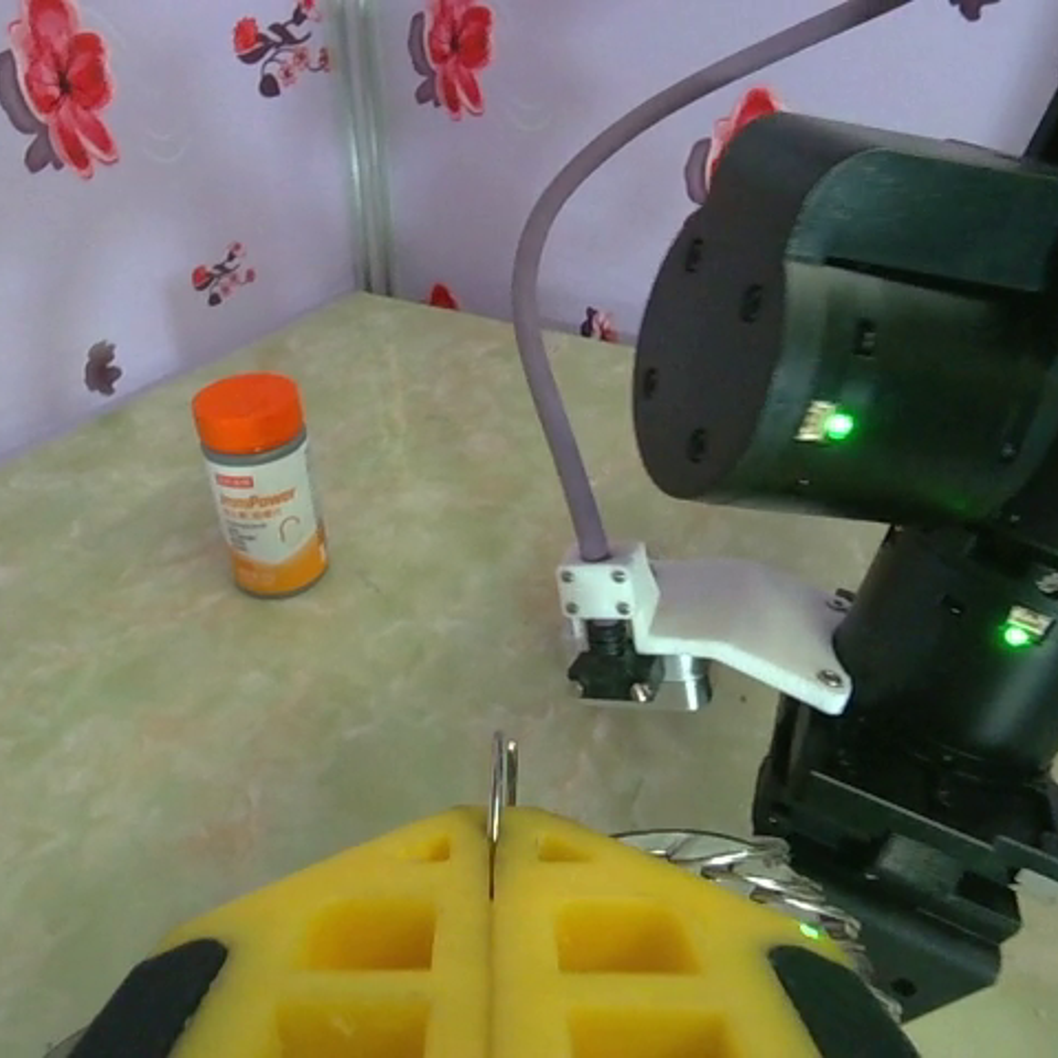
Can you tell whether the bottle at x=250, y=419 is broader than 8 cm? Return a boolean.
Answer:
false
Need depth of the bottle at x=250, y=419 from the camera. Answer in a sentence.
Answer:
The bottle at x=250, y=419 has a depth from the camera of 40.5 cm.
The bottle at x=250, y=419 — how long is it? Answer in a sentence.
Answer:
The longest side of the bottle at x=250, y=419 is approximately 11.6 cm.
